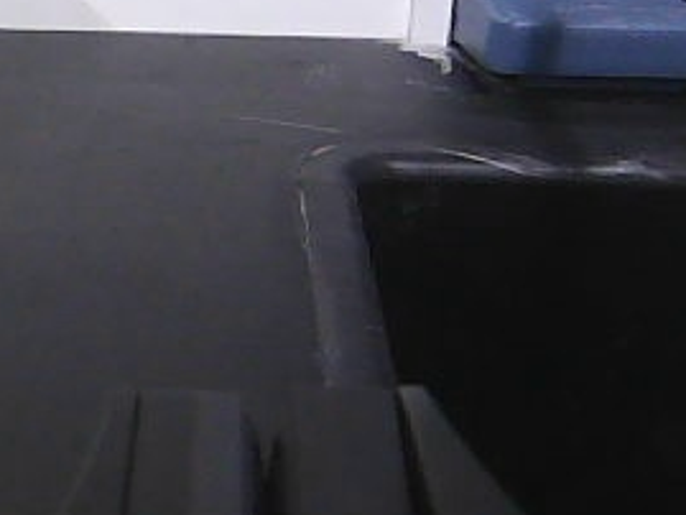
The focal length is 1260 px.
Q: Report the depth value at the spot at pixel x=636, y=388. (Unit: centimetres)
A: 70.4 centimetres or so.
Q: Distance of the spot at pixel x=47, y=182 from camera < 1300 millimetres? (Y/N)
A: Y
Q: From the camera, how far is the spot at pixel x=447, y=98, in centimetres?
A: About 73.2 centimetres.
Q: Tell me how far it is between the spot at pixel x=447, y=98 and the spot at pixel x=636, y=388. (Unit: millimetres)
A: approx 191 millimetres
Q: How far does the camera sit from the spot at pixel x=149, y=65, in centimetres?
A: Roughly 75.4 centimetres.
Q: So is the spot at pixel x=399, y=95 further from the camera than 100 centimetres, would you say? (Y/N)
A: N
